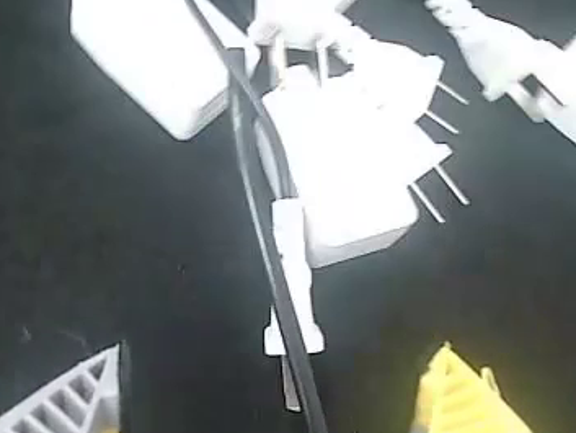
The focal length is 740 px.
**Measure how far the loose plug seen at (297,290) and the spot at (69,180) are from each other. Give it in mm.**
75

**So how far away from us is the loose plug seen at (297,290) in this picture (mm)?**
168

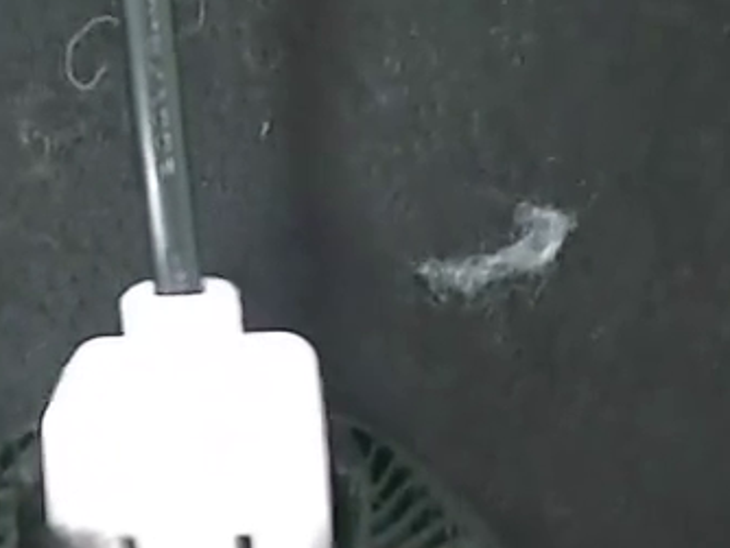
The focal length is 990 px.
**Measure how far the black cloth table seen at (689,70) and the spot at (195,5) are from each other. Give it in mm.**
70

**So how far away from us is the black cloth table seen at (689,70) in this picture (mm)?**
149

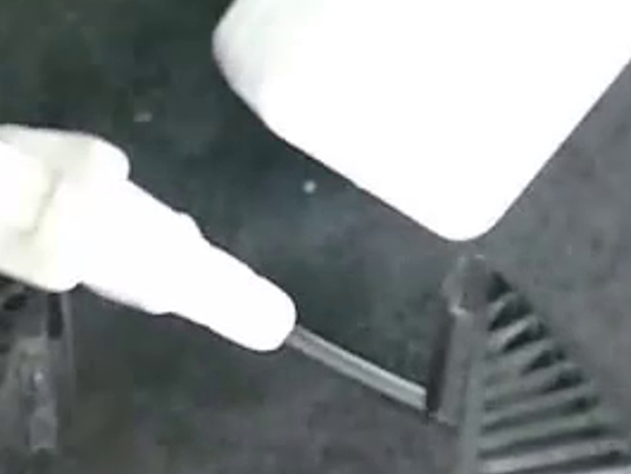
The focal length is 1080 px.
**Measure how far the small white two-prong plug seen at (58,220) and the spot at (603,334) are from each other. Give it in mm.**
83

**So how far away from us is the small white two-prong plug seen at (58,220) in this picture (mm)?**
103

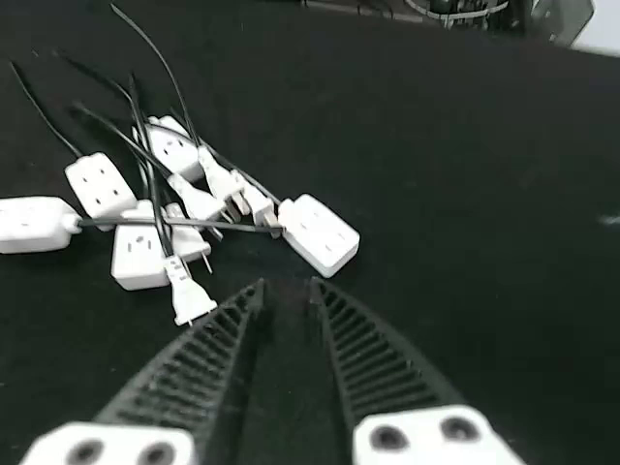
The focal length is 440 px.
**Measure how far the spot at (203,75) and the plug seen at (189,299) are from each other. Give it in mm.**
167

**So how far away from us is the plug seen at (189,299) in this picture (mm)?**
213

